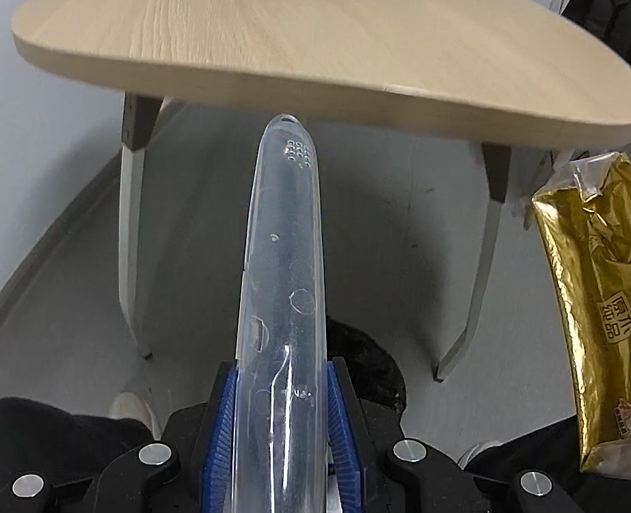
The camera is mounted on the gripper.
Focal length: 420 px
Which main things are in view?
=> A table, a clear plastic object, a gripper, a gold package, a black item on the floor, and parts of someone's legs and shoes are in view.
Less than 100 cm from the camera: is that where the spot at (449, 227) is?
=> no
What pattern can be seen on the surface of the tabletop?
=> It has a pale wood-grain pattern.
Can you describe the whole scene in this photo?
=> A gripper with blue pads holds a long, clear plastic object in front of a light wood table with metal legs. A shiny gold package is at the right, and a person's dark-clothed legs and light shoes show near the bottom. The floor and wall are grey.
What's the z-distance of the spot at (571, 253) from the camera?
=> Roughly 19.0 cm.
What's the spatial distance between the spot at (476, 248) and the spot at (571, 253)?
=> Roughly 109.0 cm in a straight line.
Does the round wooden table located at (330, 24) appear deeper in the image than the spot at (108, 400)?
=> no
